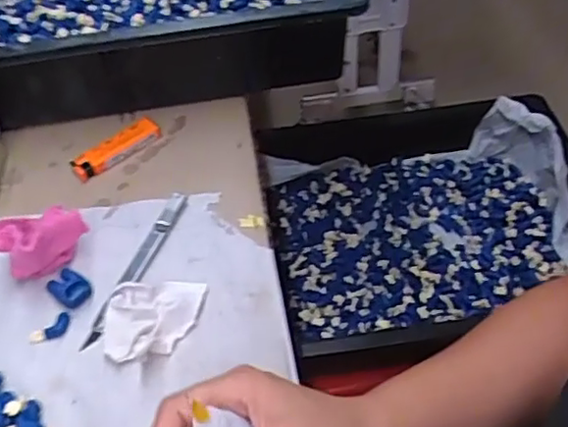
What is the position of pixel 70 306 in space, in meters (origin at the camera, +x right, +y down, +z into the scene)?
(-0.152, 0.066, 0.440)

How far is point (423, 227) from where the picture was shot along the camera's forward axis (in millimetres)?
753

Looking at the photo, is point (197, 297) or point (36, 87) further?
point (36, 87)

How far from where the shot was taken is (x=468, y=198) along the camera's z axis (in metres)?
0.77

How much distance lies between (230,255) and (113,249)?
3.67 inches

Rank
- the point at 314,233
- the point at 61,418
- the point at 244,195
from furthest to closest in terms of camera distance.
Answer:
1. the point at 314,233
2. the point at 244,195
3. the point at 61,418

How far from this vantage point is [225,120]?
561 mm

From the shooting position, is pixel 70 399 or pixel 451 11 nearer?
pixel 70 399

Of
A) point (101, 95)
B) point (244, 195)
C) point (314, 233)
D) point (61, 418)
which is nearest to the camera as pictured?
point (61, 418)

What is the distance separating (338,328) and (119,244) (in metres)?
0.27

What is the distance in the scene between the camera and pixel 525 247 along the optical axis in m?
0.70

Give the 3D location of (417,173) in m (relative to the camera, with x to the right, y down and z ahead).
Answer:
(0.171, -0.052, 0.791)

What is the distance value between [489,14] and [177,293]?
134.1cm

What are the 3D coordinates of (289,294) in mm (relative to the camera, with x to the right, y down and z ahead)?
(7, 91, 696)

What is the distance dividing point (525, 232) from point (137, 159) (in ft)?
1.47

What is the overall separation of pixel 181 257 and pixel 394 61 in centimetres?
105.9

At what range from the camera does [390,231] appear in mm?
749

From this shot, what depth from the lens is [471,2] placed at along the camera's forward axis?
4.764 feet

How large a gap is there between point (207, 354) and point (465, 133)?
51.2cm

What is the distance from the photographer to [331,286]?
70.5 centimetres

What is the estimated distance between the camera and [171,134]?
0.55 metres

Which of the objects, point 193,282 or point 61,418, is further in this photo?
point 193,282

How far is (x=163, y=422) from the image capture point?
29.0 cm
